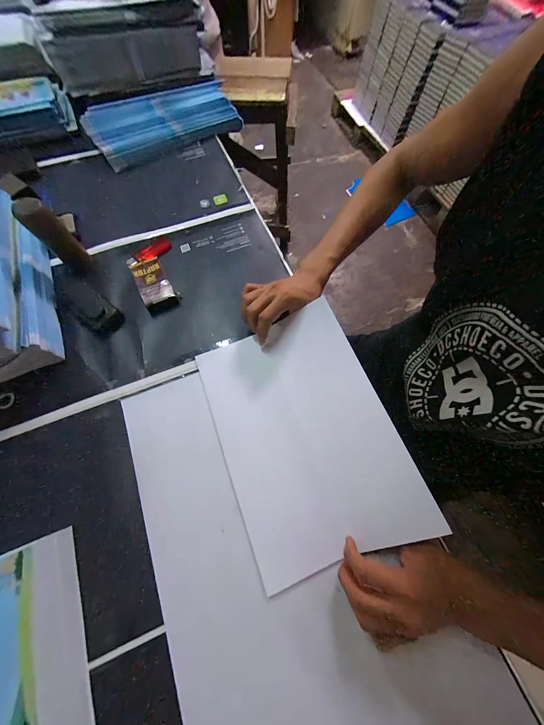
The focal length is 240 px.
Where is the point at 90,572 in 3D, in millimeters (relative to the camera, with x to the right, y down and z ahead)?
(-215, 249, 282)

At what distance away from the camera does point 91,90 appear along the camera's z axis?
544 mm

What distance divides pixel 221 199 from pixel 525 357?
1.743 feet

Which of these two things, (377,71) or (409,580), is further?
(377,71)

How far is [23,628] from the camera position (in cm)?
22.4

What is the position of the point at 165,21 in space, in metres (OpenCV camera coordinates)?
(-0.220, -0.707, 0.493)

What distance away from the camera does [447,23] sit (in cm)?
139.5

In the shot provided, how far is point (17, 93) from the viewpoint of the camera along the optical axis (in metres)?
0.49

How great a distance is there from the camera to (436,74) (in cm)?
136.1

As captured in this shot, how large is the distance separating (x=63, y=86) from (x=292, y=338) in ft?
2.63

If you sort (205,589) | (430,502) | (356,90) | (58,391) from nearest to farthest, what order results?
(430,502), (205,589), (58,391), (356,90)

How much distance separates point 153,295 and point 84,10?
25.11 inches

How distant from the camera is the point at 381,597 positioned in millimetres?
228

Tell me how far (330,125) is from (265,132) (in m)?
1.43

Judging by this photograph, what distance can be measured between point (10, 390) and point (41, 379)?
0.04 metres

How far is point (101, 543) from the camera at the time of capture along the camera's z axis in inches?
11.86

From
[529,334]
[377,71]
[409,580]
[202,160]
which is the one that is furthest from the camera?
[377,71]

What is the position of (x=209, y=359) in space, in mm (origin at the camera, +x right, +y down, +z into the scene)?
(-93, -4, 354)

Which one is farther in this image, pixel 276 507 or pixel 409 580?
pixel 276 507

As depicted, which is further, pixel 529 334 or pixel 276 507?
pixel 276 507

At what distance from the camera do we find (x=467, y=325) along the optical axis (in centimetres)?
28.2

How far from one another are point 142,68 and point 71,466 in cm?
88.9

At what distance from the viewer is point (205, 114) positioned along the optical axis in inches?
21.10
